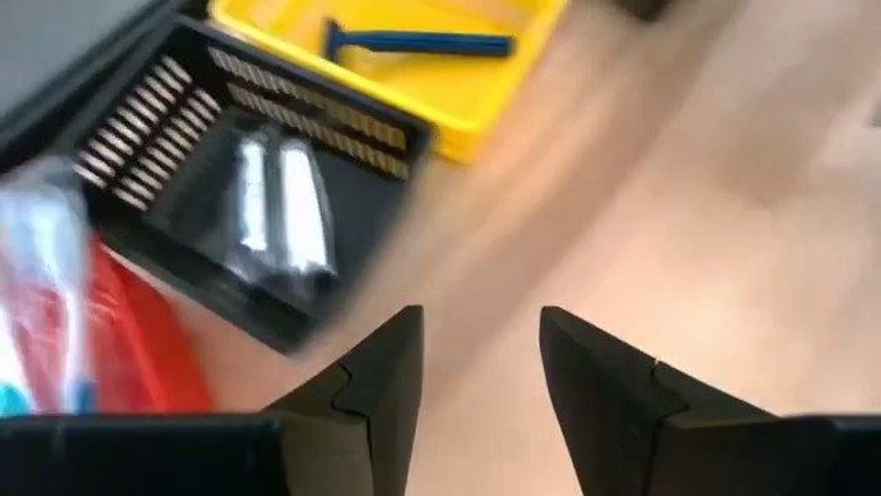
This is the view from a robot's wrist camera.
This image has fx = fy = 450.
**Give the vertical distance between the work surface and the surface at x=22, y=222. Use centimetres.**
7.6

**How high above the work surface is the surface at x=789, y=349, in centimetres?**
0.0

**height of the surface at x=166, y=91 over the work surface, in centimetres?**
3.6

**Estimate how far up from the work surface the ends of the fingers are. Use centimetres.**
10.8

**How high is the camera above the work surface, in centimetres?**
21.8

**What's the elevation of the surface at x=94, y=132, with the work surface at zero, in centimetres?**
4.8

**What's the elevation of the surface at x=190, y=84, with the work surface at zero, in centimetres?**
2.9

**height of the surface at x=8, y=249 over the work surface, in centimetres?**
7.5

